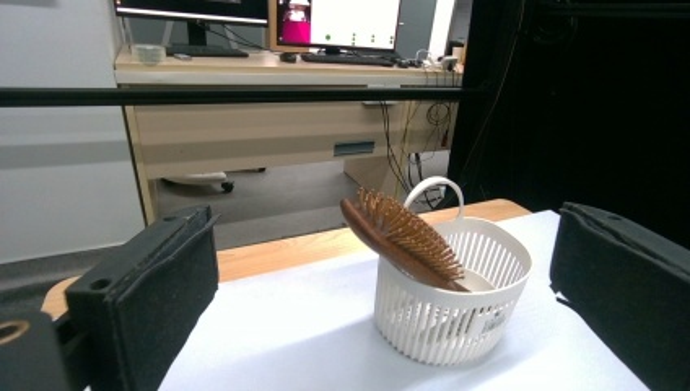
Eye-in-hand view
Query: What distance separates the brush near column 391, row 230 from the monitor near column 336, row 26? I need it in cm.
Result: Measured point to point, the brush near column 391, row 230 and the monitor near column 336, row 26 are 164.6 cm apart.
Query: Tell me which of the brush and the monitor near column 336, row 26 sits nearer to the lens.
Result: For the brush versus the monitor near column 336, row 26, closer to the camera is the brush.
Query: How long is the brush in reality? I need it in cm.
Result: The estimated length of the brush is 11.5 cm.
